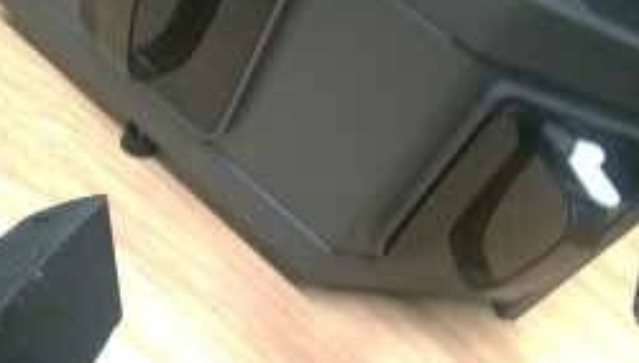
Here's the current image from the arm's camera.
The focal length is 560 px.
Operator: So is the point at <149, 1> further from the camera than 5 inches, would you say? Answer yes or no.
Robot: Yes.
Operator: How far is the point at <269, 157> to the point at <474, 259>? Answer in inches. No need to be exact.
Robot: 3 inches or so.
Operator: how far away is the point at <387, 24> from the camera in this shot
Answer in inches. No need to be exact.
Robot: It's 6 inches away.
